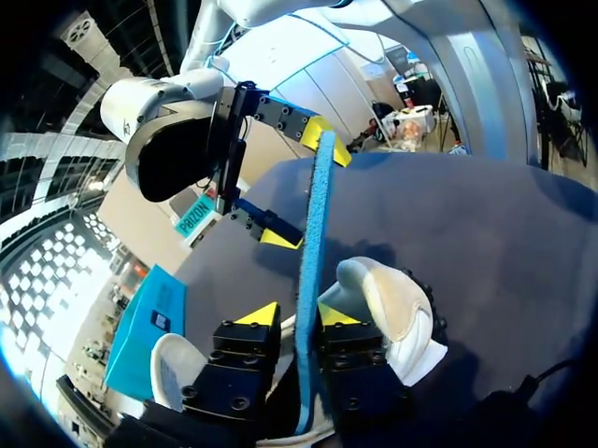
Q: Say the depth of the point at (266,60). Round it. Use a full sentence.
A: The z-distance from the camera to the point at (266,60) is 126 centimetres.
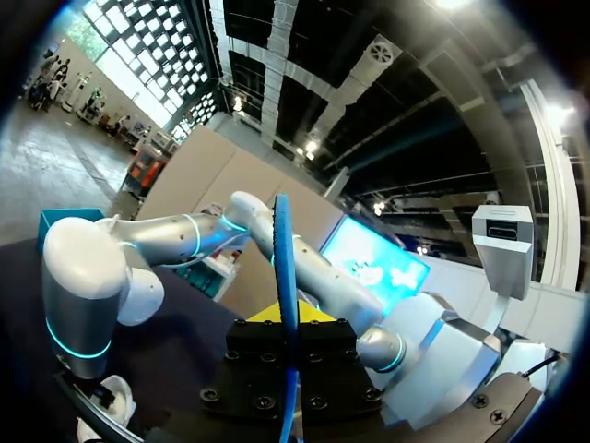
Q: Say the depth of the point at (370,198). Round it. Use a full sentence.
A: The z-distance from the camera to the point at (370,198) is 740 centimetres.
